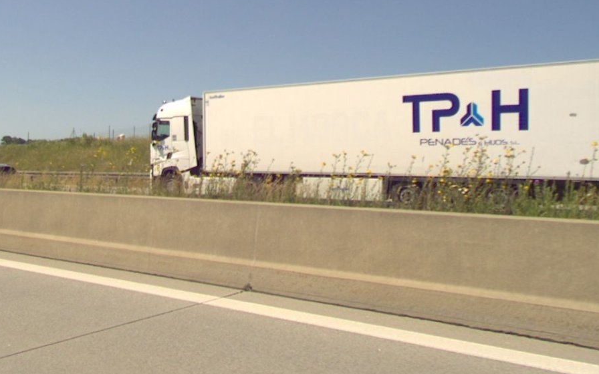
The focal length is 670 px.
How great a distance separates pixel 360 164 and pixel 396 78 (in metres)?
13.3

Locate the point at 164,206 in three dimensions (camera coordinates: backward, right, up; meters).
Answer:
(-7.87, -1.62, -0.22)

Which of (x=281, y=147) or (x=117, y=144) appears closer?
(x=281, y=147)

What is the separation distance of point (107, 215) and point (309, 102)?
559 inches

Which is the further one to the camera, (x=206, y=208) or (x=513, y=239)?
(x=206, y=208)

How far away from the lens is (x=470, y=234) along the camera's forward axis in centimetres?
592

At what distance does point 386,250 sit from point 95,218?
4.12 metres

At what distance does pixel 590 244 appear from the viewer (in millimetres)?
5423

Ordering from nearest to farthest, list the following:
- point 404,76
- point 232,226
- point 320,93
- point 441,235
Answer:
1. point 441,235
2. point 232,226
3. point 404,76
4. point 320,93

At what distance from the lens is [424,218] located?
615 cm

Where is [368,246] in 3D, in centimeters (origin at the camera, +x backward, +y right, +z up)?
(-644, 62, -53)

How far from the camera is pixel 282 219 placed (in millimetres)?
6952

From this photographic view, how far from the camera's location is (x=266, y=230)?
277 inches

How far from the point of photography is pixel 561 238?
5570mm

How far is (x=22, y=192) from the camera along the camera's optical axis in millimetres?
9503

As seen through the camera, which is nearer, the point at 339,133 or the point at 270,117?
the point at 339,133

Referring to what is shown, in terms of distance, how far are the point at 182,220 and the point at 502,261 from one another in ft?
11.7

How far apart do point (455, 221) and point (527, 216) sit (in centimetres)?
99

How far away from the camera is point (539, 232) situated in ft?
18.6

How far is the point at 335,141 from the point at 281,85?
279cm

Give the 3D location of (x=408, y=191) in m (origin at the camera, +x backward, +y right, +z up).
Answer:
(-7.32, 1.12, -0.04)

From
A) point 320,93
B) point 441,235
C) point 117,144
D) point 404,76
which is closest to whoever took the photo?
point 441,235

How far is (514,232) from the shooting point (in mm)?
5762
